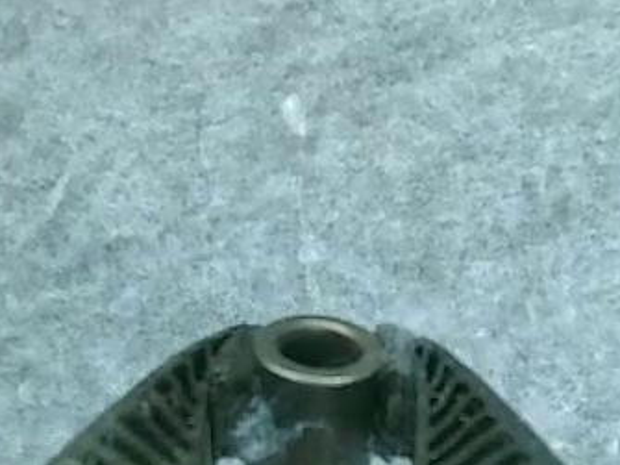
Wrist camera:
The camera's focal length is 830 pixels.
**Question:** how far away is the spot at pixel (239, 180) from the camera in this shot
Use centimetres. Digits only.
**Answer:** 18.1

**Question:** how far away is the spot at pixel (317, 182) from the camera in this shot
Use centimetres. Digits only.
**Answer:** 17.9

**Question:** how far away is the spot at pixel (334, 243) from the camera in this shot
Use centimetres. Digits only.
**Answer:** 17.7

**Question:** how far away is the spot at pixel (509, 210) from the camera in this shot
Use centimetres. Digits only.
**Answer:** 17.3

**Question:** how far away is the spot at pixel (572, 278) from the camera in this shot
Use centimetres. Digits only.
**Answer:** 16.9

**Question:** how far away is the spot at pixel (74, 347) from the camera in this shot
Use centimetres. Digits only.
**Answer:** 18.2

